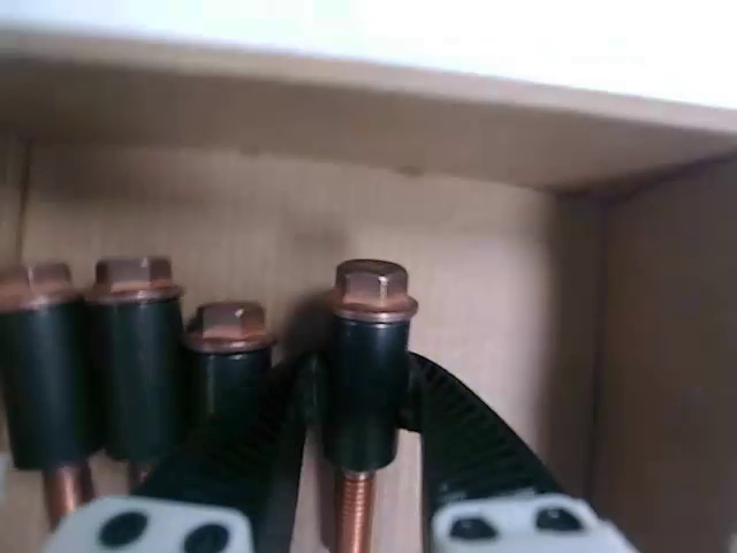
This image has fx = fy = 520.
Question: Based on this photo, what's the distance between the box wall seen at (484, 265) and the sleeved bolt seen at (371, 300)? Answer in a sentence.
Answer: The distance is about 3.5 centimetres.

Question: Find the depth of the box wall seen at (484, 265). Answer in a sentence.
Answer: It's 12.9 centimetres away.

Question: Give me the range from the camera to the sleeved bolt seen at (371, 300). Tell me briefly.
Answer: Roughly 10.9 centimetres.

